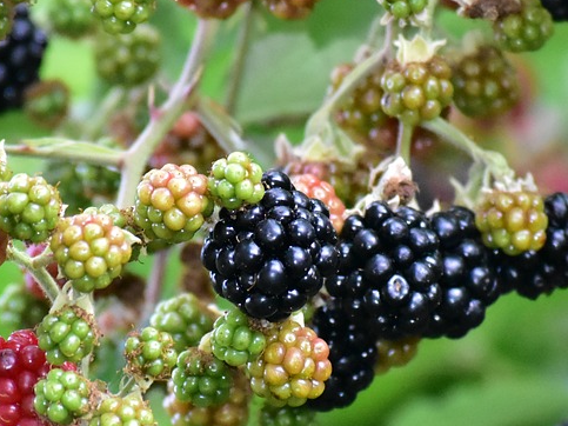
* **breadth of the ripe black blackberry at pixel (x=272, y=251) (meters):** 0.018
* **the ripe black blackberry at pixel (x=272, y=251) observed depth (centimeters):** 33.1
